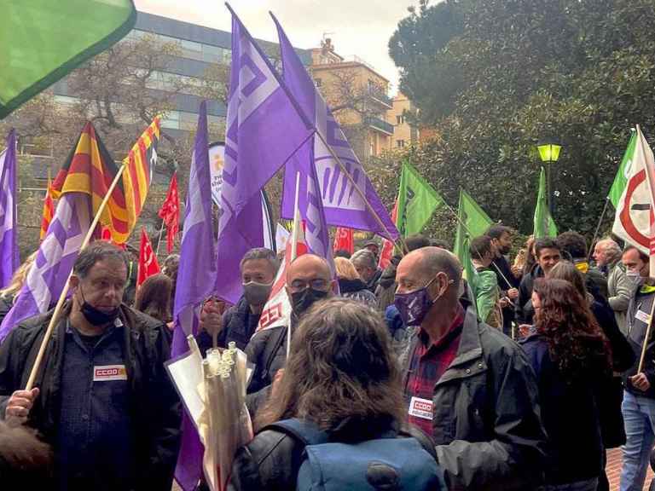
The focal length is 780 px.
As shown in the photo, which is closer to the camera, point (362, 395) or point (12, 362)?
point (362, 395)

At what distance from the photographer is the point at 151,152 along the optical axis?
20.6ft

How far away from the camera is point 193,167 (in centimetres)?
480

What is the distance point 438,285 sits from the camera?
318 centimetres

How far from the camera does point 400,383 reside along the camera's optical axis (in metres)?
2.23

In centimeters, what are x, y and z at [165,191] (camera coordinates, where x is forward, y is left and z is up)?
(3335, 692, 231)

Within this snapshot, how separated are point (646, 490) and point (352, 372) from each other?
502 centimetres

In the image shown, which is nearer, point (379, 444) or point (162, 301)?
point (379, 444)

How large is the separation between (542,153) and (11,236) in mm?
11135

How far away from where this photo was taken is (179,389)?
236 cm

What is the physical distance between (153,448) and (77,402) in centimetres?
41

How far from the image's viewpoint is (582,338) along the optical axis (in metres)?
3.77

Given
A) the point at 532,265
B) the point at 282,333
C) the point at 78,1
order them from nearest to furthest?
the point at 78,1 → the point at 282,333 → the point at 532,265

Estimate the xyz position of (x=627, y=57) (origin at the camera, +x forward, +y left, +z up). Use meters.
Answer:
(17.63, -6.89, 4.33)

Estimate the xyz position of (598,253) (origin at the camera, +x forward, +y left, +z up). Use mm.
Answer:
(8241, -2907, -87)

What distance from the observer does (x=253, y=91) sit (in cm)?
507

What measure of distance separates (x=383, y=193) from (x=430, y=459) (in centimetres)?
2080

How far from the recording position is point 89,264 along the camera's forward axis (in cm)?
360

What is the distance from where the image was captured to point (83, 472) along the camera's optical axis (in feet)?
10.9

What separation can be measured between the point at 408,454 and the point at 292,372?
41 centimetres

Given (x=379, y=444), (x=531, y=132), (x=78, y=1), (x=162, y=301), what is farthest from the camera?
(x=531, y=132)

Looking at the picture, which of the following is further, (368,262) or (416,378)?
(368,262)

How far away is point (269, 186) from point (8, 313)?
28.6 m
